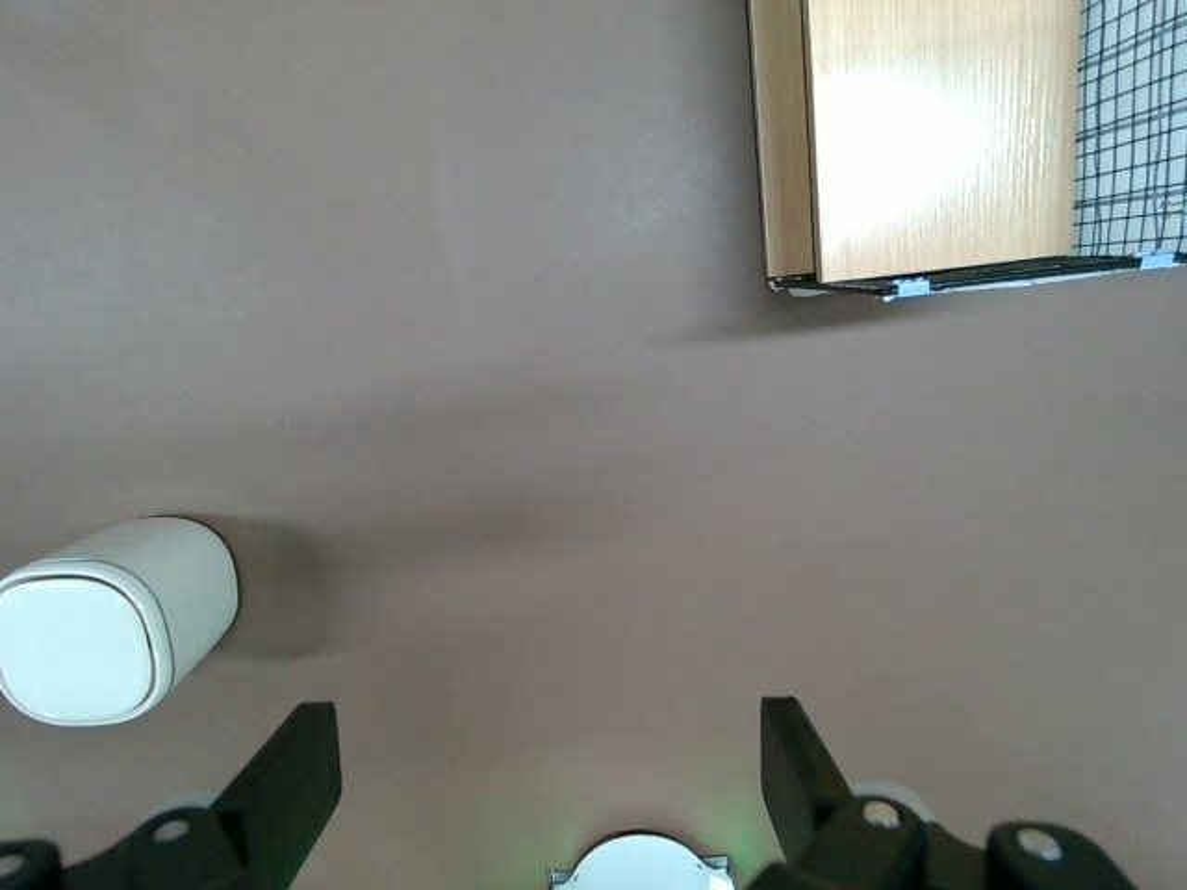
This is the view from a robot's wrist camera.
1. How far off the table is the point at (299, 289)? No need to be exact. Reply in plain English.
Relative to the table, the height of the point at (299, 289) is 0 mm.
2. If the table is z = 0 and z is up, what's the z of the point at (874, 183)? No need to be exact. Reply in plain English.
The point at (874, 183) is 158 mm above the table.
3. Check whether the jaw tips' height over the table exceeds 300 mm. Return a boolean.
true
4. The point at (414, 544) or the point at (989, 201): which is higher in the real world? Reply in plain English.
Of the point at (414, 544) and the point at (989, 201), the point at (989, 201) is higher.
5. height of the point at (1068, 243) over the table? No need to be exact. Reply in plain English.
Relative to the table, the height of the point at (1068, 243) is 154 mm.
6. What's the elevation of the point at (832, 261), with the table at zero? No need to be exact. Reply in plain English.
Relative to the table, the height of the point at (832, 261) is 163 mm.
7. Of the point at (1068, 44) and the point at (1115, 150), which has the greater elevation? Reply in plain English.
The one that's higher is the point at (1115, 150).
